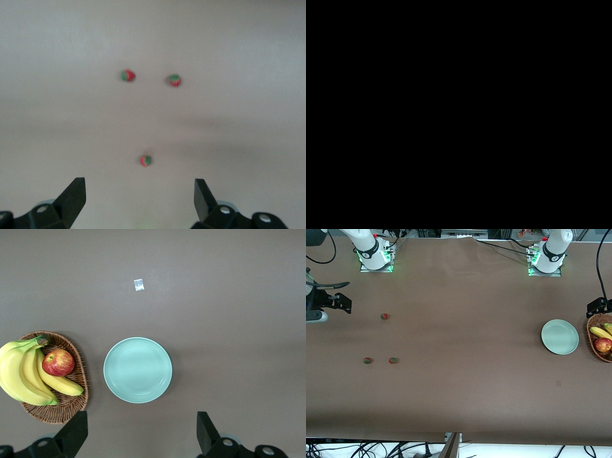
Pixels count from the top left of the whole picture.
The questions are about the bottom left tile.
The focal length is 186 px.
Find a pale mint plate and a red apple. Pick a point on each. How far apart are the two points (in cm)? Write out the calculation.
Pale mint plate: at (137, 369), depth ≈ 55.3 cm
Red apple: at (58, 362), depth ≈ 47.6 cm
Difference across the image ≈ 20.2 cm
Depth difference = 55.3 - 47.6 = 7.7 cm
Straight-line distance = sqrt(difference across the image^2 + depth difference^2) = sqrt(20.2^2 + 7.7^2) = 21.6 cm
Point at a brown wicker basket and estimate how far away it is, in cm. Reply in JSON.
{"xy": [61, 408], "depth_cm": 56.4}
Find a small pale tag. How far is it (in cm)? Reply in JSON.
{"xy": [138, 284], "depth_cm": 51.7}
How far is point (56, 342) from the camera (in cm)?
52.7
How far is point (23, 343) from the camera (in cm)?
45.4
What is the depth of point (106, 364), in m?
0.53
